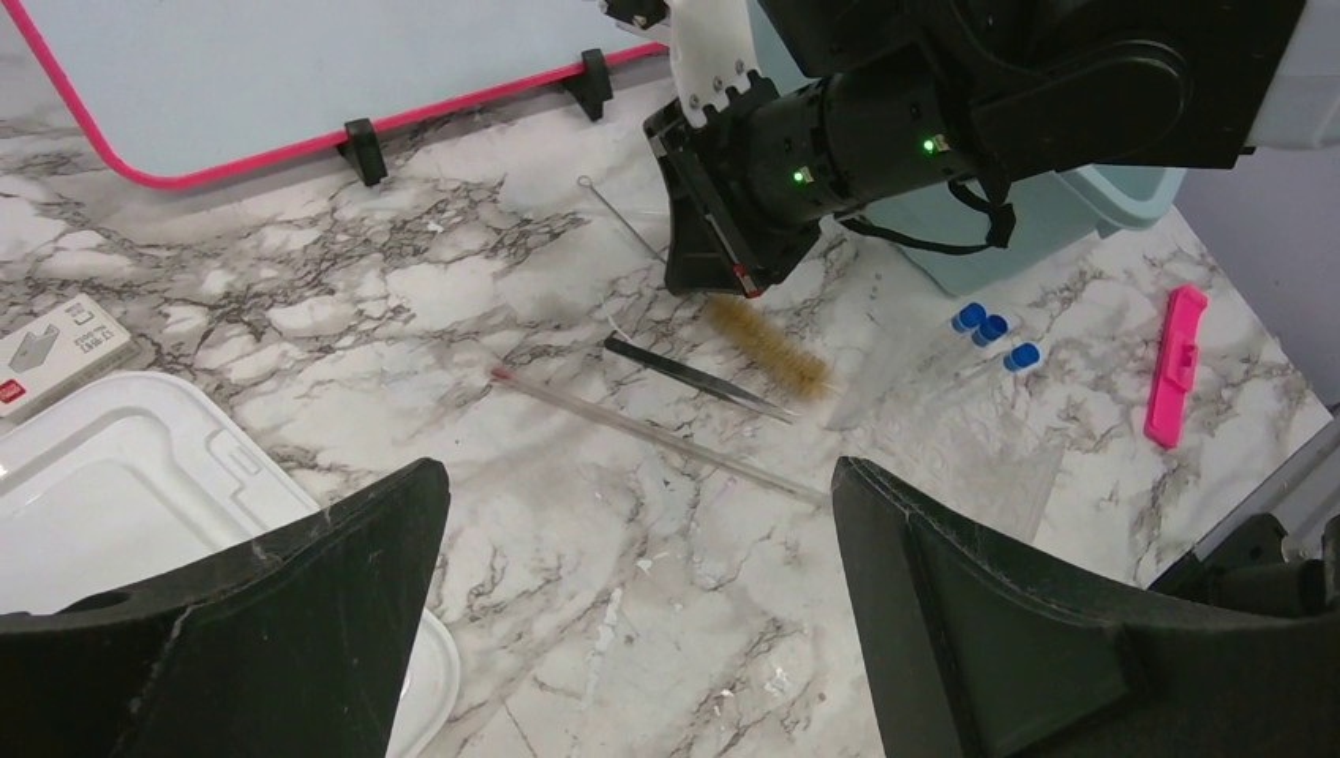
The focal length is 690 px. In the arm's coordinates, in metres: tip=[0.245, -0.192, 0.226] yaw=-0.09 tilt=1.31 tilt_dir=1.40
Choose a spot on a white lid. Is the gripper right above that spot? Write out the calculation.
White lid: pixel (141, 485)
Spot straight below the gripper: (522, 598)
Offset right in the picture ≈ -0.166 m
Offset up in the picture ≈ 0.037 m
Picture right, in the arm's axes = (cos(yaw), sin(yaw)) = (cos(-0.09), sin(-0.09)) = (0.996, -0.090)
Picture up, in the arm's axes = (-sin(yaw), cos(yaw)) = (0.090, 0.996)
Move = offset right × picture right + offset up × picture up = -0.166 × (0.996, -0.090) + 0.037 × (0.090, 0.996) = (-0.162, 0.052) m
Target = tip + move = (0.245, -0.192) + (-0.162, 0.052) = (0.083, -0.140) m
Distance to move = √((-0.162)² + 0.052²) = 0.170 m
Lined up (within 0.02 m)? 0.170 ≥ 0.02, so no
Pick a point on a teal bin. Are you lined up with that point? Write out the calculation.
Teal bin: pixel (1095, 198)
Spot straight below the gripper: (522, 598)
Offset right in the picture ≈ 0.264 m
Offset up in the picture ≈ 0.196 m
Picture right, in the arm's axes = (cos(yaw), sin(yaw)) = (cos(-0.09), sin(-0.09)) = (0.996, -0.090)
Picture up, in the arm's axes = (-sin(yaw), cos(yaw)) = (0.090, 0.996)
Move = offset right × picture right + offset up × picture up = 0.264 × (0.996, -0.090) + 0.196 × (0.090, 0.996) = (0.281, 0.171) m
Target = tip + move = (0.245, -0.192) + (0.281, 0.171) = (0.526, -0.021) m
Distance to move = √(0.281² + 0.171²) = 0.329 m
Lined up (within 0.02 m)? 0.329 ≥ 0.02, so no
